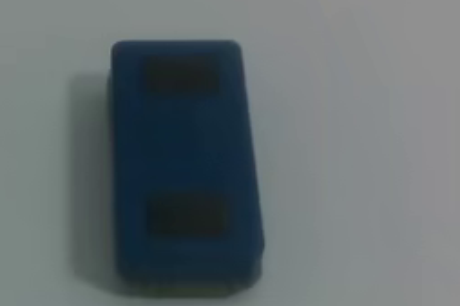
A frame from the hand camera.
Q1. Would the eraser near (183, 167) make it through a 4 inches-wide passage? Return JSON.
A1. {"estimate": true}

